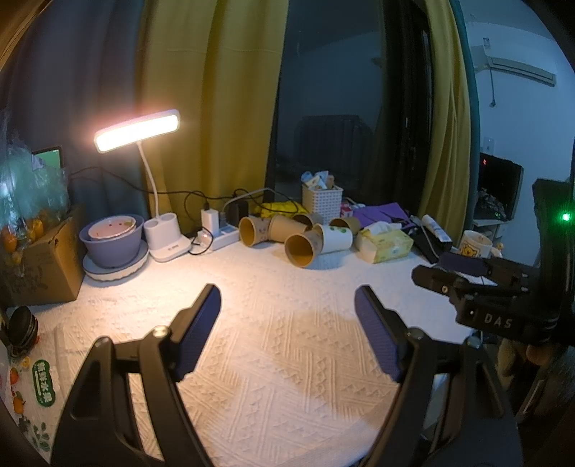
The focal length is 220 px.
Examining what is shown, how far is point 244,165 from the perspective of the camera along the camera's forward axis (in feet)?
1.813

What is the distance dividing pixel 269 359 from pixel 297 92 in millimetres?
801

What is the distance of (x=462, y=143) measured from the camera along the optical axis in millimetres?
809

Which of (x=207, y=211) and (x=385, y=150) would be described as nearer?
(x=207, y=211)

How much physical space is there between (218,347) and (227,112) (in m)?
0.489

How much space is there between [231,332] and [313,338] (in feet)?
0.395

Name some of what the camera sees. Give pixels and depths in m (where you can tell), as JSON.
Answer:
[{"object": "white cup", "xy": [336, 238], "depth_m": 0.492}, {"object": "power strip", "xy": [223, 237], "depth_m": 0.524}, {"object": "lit desk lamp", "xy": [138, 129], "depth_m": 0.270}, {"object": "cardboard box", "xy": [47, 259]}]

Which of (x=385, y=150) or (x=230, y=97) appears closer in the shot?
(x=230, y=97)

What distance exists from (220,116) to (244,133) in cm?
7.8

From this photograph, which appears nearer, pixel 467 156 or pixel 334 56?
pixel 334 56

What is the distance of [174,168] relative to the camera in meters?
0.462

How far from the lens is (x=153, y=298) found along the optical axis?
0.329 m

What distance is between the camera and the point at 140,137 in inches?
11.20

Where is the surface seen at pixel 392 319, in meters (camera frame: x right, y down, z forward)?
(0.047, 0.038, 0.083)

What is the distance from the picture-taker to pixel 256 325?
0.311m

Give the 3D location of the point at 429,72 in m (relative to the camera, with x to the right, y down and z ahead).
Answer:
(0.772, -0.864, 0.751)

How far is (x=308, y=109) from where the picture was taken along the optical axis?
2.535 feet

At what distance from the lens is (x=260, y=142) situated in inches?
21.15
